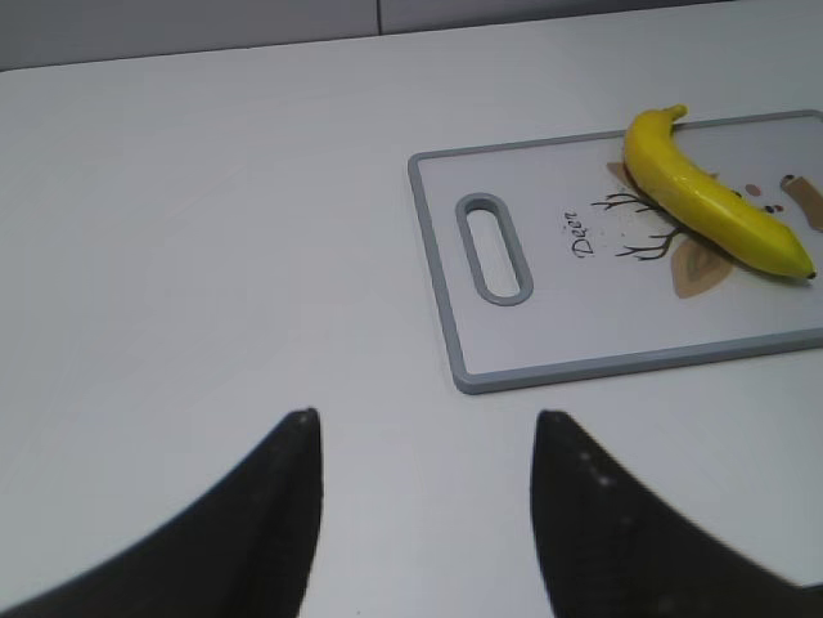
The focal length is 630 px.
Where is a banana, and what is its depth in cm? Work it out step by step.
Pixel: (673, 180)
Edge pixels: (637, 117), (769, 272)
Span in the image = sqrt((769 - 637)^2 + (272 - 117)^2) = 204 px
Physical span ≈ 15.7 cm
Depth = focal length * physical span / span in the image = 630 * 15.7 / 204 = 48.5 cm
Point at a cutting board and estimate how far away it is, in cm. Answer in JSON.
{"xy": [615, 290], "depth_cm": 42.7}
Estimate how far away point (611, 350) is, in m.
0.396
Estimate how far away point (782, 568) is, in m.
0.320
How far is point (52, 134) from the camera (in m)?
0.559
